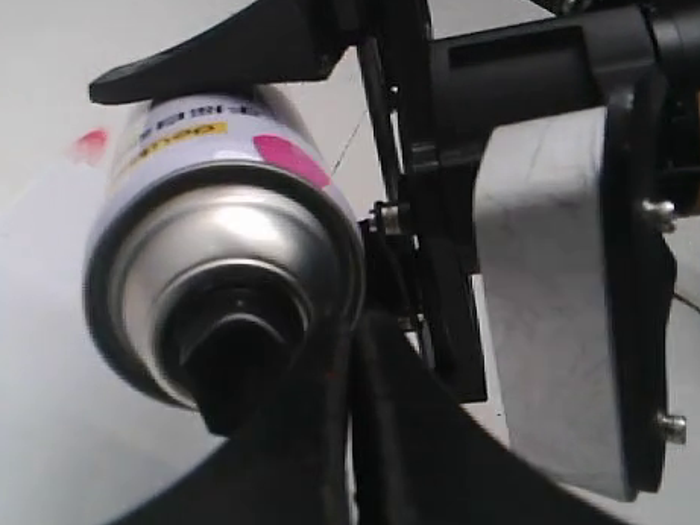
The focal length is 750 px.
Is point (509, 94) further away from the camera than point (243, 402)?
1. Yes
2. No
1

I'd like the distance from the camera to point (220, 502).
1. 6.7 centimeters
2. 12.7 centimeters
1

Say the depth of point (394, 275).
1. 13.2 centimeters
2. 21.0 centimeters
2

